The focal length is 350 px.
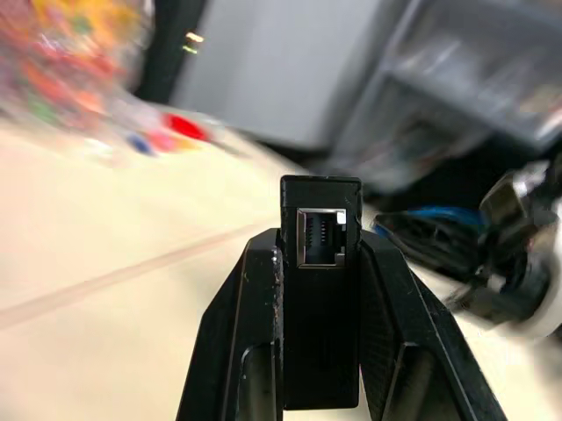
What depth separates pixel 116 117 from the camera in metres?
0.44

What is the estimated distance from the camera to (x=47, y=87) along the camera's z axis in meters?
0.36

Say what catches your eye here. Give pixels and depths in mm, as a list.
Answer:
- small black box [321, 298]: 82 mm

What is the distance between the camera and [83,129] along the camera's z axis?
39.2cm

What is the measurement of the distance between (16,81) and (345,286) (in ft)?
1.34

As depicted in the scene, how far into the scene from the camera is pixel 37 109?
1.172 ft

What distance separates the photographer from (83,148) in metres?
0.37

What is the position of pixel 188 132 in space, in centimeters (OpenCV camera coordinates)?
(-16.7, -14.4, 62.3)

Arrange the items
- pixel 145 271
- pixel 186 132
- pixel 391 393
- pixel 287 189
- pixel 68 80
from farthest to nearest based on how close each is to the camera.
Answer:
1. pixel 186 132
2. pixel 68 80
3. pixel 145 271
4. pixel 287 189
5. pixel 391 393

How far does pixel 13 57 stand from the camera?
0.33 m

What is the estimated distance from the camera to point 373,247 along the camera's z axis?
0.266 ft

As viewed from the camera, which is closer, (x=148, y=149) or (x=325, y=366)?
(x=325, y=366)

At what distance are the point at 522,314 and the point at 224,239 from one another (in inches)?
9.87

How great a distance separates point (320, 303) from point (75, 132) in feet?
1.31

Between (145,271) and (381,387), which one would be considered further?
(145,271)

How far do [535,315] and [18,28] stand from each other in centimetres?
47.3

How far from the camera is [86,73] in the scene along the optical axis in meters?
0.37

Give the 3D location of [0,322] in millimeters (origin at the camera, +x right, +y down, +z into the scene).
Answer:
(-142, 56, 173)
